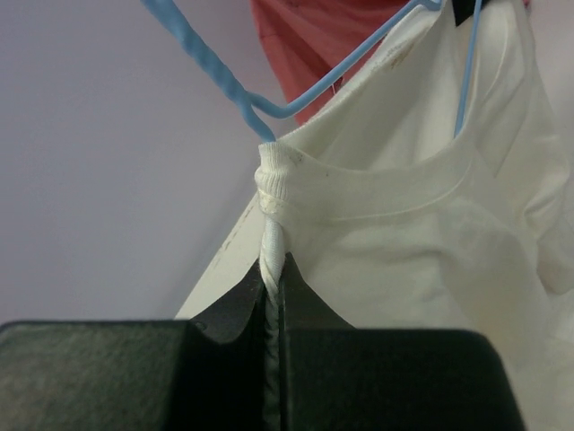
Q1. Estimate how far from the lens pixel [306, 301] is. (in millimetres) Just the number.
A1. 93

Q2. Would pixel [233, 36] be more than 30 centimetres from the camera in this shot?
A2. Yes

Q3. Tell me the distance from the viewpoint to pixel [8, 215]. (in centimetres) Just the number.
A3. 50.3

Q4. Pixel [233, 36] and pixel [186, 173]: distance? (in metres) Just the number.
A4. 0.264

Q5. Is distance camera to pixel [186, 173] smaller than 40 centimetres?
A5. No

